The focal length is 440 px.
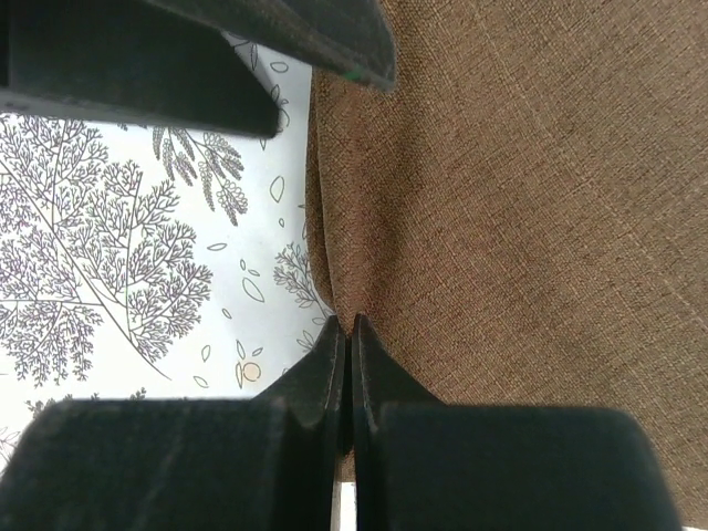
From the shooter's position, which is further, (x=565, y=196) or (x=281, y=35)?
(x=565, y=196)

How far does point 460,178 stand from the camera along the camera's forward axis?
14.8 centimetres

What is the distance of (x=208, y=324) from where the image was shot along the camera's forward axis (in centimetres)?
16.7

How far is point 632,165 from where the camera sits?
0.459ft

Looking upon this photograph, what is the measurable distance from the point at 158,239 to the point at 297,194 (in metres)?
0.06

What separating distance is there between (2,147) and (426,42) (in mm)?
163

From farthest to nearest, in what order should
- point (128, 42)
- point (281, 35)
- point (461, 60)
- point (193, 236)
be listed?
1. point (193, 236)
2. point (461, 60)
3. point (128, 42)
4. point (281, 35)

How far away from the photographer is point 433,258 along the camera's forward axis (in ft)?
0.50

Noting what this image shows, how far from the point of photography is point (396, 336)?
15.6 cm

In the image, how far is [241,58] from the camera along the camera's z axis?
0.496 feet

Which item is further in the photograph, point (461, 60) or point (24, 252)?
point (24, 252)

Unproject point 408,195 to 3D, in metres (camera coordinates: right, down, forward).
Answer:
(0.018, -0.025, 0.148)

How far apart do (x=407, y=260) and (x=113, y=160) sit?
0.380 feet

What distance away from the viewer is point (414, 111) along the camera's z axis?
143 mm

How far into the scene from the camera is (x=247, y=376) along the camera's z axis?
169 mm

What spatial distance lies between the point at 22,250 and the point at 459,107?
6.91 inches

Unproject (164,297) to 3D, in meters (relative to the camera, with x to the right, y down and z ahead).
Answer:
(-0.074, 0.010, 0.167)

